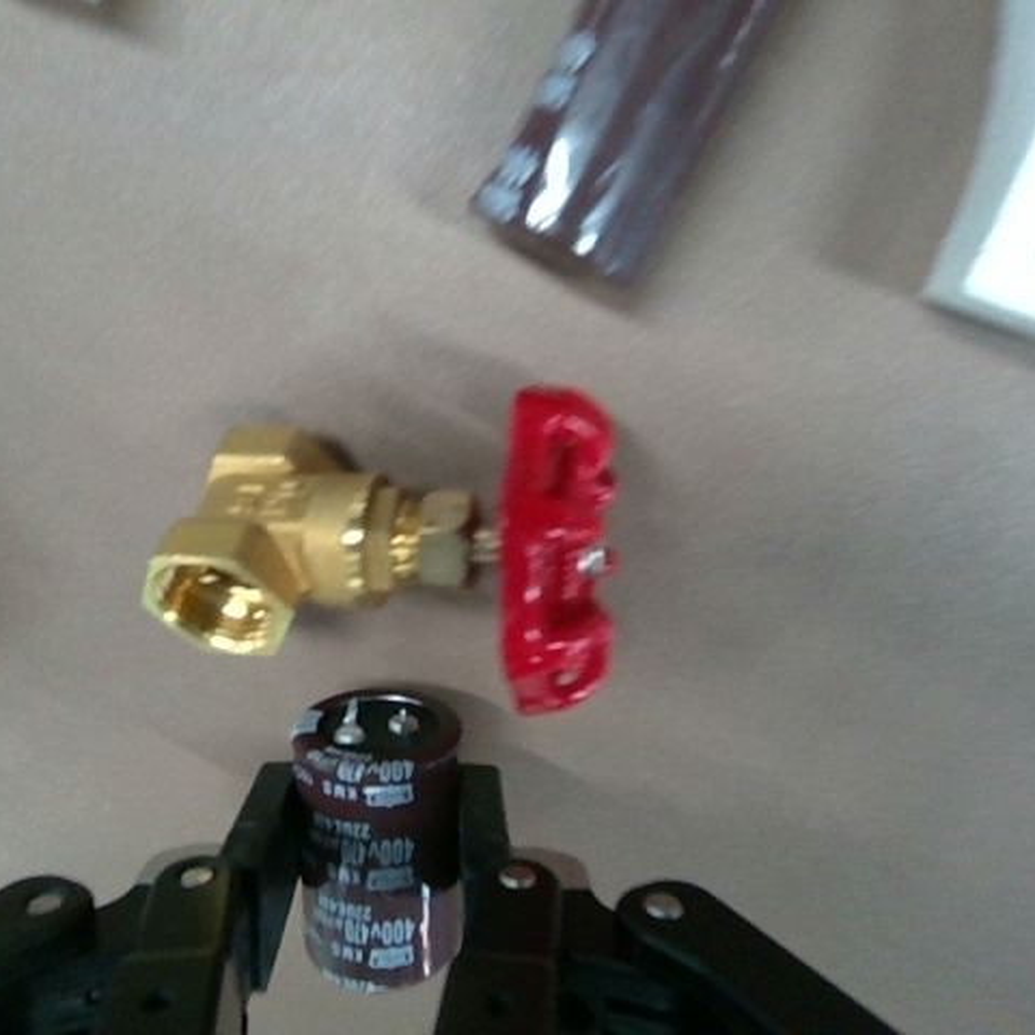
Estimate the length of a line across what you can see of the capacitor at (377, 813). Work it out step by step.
True size ≈ 5.4 cm
Endpoints: (377, 688), (377, 990)
Apparent size = 990 - 688 = 302 px
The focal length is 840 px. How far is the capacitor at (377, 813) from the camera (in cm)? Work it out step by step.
Depth = focal length · true size / apparent size = 840 · 5.4 / 302 = 15.0 cm
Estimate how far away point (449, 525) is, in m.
0.131
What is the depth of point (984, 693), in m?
0.155
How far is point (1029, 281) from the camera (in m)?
0.115
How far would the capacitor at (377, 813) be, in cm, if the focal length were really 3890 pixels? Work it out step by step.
Depth = focal length · true size / apparent size = 3890 · 5.4 / 302 = 69.6 cm
